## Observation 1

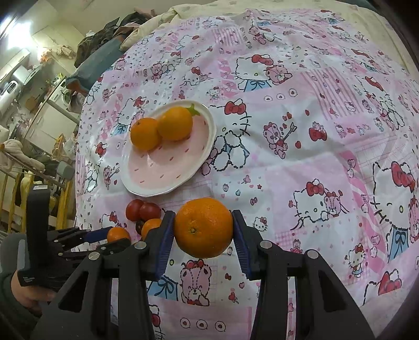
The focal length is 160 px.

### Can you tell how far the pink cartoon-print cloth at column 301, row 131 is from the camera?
7.4 in

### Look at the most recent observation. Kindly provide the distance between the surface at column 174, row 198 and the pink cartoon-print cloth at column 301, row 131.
8.2 in

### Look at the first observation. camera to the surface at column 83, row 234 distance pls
7.4 in

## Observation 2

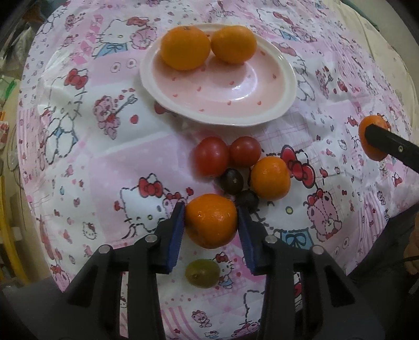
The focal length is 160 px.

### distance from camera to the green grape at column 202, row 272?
4.4 in

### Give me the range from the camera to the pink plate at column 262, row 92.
7.2 in

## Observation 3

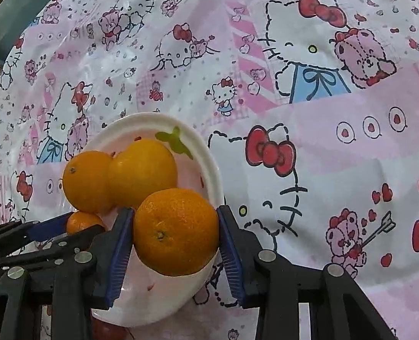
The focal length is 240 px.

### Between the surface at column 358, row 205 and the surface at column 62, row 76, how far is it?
16.5 in

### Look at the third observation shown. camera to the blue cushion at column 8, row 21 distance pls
11.7 in

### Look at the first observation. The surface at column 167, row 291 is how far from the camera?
6.8 in

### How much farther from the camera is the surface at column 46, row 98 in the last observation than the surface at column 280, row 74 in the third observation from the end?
3.1 in

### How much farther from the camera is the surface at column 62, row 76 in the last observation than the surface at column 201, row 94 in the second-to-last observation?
5.3 in

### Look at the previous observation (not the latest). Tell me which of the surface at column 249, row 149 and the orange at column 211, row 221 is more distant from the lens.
the surface at column 249, row 149

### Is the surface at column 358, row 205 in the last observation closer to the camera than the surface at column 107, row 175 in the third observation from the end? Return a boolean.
true

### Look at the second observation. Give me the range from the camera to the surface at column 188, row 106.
6.2 in

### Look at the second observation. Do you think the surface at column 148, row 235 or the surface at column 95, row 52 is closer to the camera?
the surface at column 148, row 235

